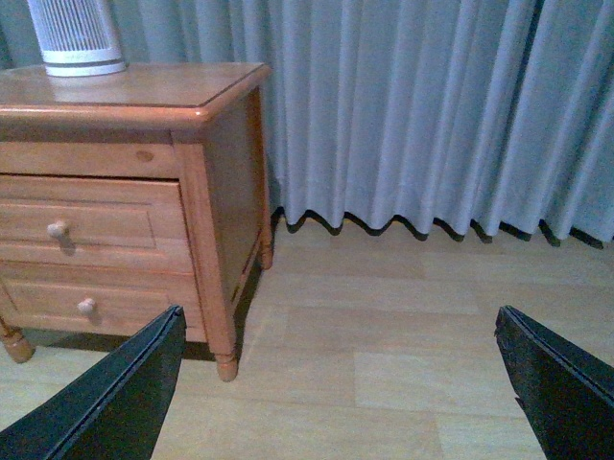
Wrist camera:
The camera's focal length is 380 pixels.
Query: Measure the spot at column 63, row 270 to the spot at column 180, row 109, straight line. (Unit: cm) Round it.
Result: roughly 33 centimeters
Query: Measure the spot at column 232, row 377 to the spot at column 161, row 375, straight line. (Unit: cm) Round it.
Result: roughly 62 centimeters
Query: Measure the spot at column 264, row 167 to the spot at column 49, row 172, straight line. (Unit: cm) Round it.
Result: roughly 43 centimeters
Query: The spot at column 63, row 270 — depth? (Unit: cm) Round it.
Result: roughly 57 centimeters
